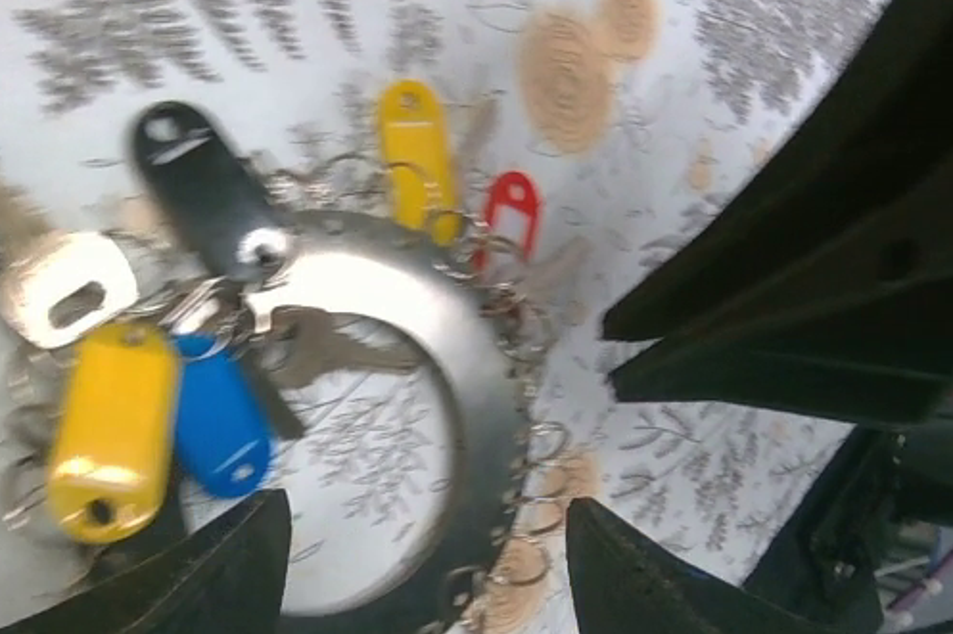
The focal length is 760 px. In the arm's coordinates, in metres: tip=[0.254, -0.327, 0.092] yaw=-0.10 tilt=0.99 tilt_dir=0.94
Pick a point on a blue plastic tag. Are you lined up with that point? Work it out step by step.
Blue plastic tag: at (223, 435)
Spot straight below the gripper: (274, 470)
Gap right in the picture ≈ -0.017 m
Gap up in the picture ≈ 0.011 m
Picture right, in the arm's axes = (cos(yaw), sin(yaw)) = (cos(-0.10), sin(-0.10)) = (0.995, -0.100)
Picture up, in the arm's axes = (-sin(yaw), cos(yaw)) = (0.100, 0.995)
Move = gap right · picture right + gap up · picture up = -0.017 · (0.995, -0.100) + 0.011 · (0.100, 0.995) = (-0.016, 0.013) m
Goal = tip + move = (0.254, -0.327) + (-0.016, 0.013) = (0.238, -0.314) m
Length of the move = √((-0.016)² + 0.013²) = 0.021 m
Lined up (within 0.02 m)? 0.021 ≥ 0.02, so no
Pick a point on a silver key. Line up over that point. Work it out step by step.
Silver key: at (321, 349)
Spot straight below the gripper: (274, 470)
Gap right in the picture ≈ 0.015 m
Gap up in the picture ≈ 0.033 m
Picture right, in the arm's axes = (cos(yaw), sin(yaw)) = (cos(-0.10), sin(-0.10)) = (0.995, -0.100)
Picture up, in the arm's axes = (-sin(yaw), cos(yaw)) = (0.100, 0.995)
Move = gap right · picture right + gap up · picture up = 0.015 · (0.995, -0.100) + 0.033 · (0.100, 0.995) = (0.018, 0.031) m
Goal = tip + move = (0.254, -0.327) + (0.018, 0.031) = (0.272, -0.296) m
Length of the move = √(0.018² + 0.031²) = 0.036 m
Lined up to begin with (within 0.02 m)? 0.036 ≥ 0.02, so no
